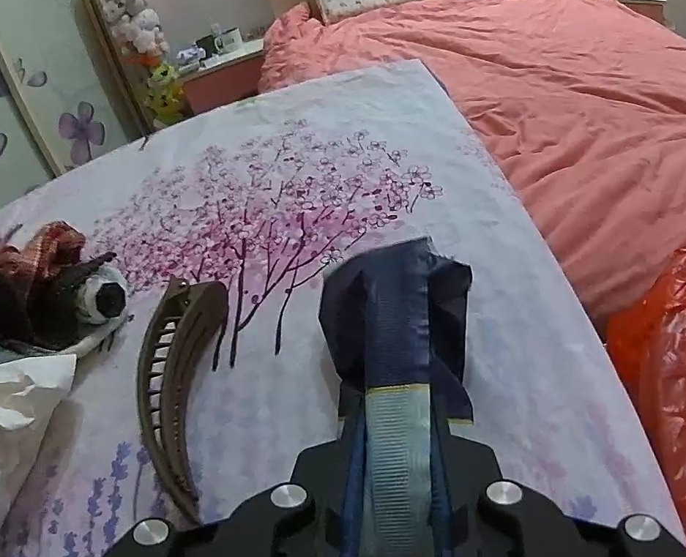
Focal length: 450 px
Query: The blue wrapper near (x=399, y=333) — depth? Use a full sentence.
Result: The blue wrapper near (x=399, y=333) has a depth from the camera of 11.1 centimetres.
Query: The point at (x=353, y=29) — depth? Use a full sentence.
Result: The point at (x=353, y=29) has a depth from the camera of 149.7 centimetres.
Query: The point at (x=116, y=181) — depth? Use a full sentence.
Result: The point at (x=116, y=181) has a depth from the camera of 35.9 centimetres.
Query: The point at (x=77, y=305) — depth? Use a full sentence.
Result: The point at (x=77, y=305) has a depth from the camera of 19.7 centimetres.
Query: The point at (x=128, y=213) — depth? Use a full sentence.
Result: The point at (x=128, y=213) has a depth from the camera of 30.5 centimetres.
Query: The point at (x=56, y=493) — depth? Use a full sentence.
Result: The point at (x=56, y=493) has a depth from the camera of 15.1 centimetres.
Query: Compute the depth of the point at (x=371, y=392) in camera coordinates. Use a full sentence.
Result: The point at (x=371, y=392) lies at roughly 10.3 centimetres from the camera.
Query: depth from camera for the point at (x=180, y=550)
Use a full sentence.
Result: From the look of it, the point at (x=180, y=550) is 6.3 centimetres from the camera.
